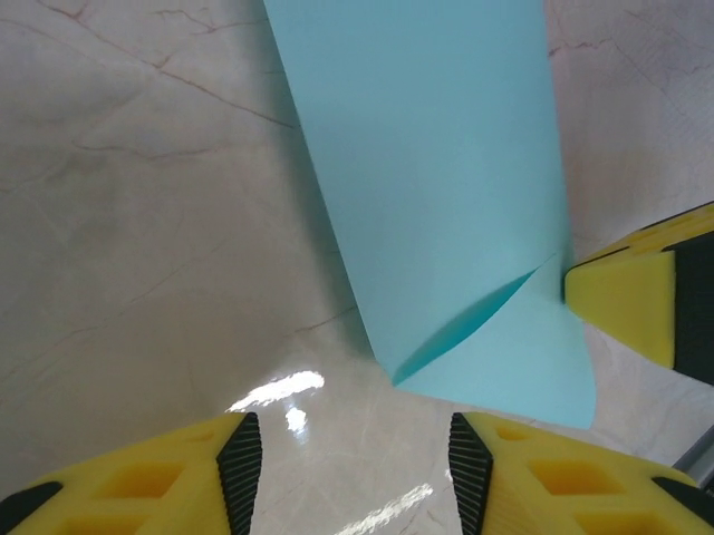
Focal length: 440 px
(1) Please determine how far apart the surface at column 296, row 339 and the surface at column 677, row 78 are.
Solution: 24.4 centimetres
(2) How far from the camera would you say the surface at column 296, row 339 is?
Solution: 11.0 centimetres
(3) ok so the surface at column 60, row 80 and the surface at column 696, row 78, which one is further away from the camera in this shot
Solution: the surface at column 696, row 78
